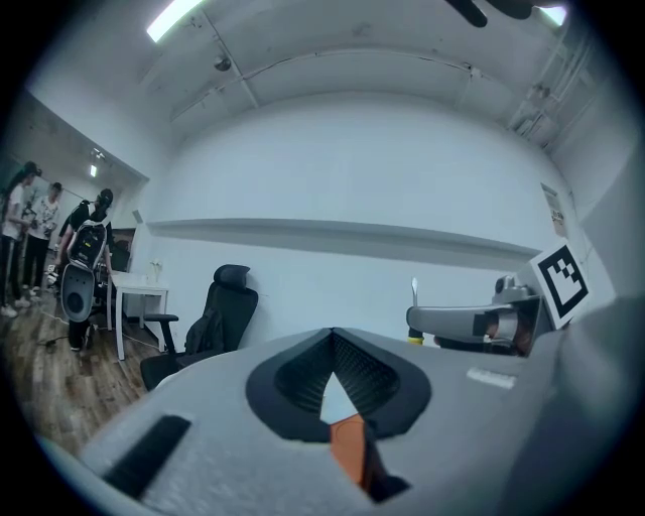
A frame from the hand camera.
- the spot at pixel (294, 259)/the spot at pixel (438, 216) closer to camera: the spot at pixel (438, 216)
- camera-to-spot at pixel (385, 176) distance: 826 mm
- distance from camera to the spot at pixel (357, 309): 854 mm
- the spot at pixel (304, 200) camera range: 899 mm
